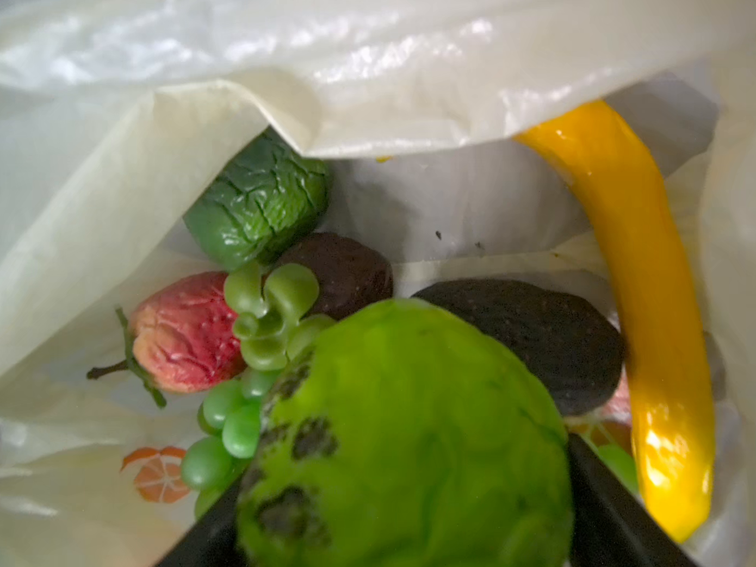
If the dark purplish fruit at pixel column 552, row 328 and the bumpy green fruit at pixel column 345, row 487 were towed in a line straight toward the camera, would the dark purplish fruit at pixel column 552, row 328 be in front?
no
Flicking between left and right images of a stereo camera here, which would appear to jump more: the bumpy green fruit at pixel column 345, row 487 or the dark purplish fruit at pixel column 552, row 328?
the bumpy green fruit
Poking the dark purplish fruit at pixel column 552, row 328 so it moves away from the image's vertical centre line: right or left side?
left
Looking from the camera, on which side of the bumpy green fruit at pixel column 345, row 487 would you fail to find the dark purplish fruit at pixel column 552, row 328, left or right?
left
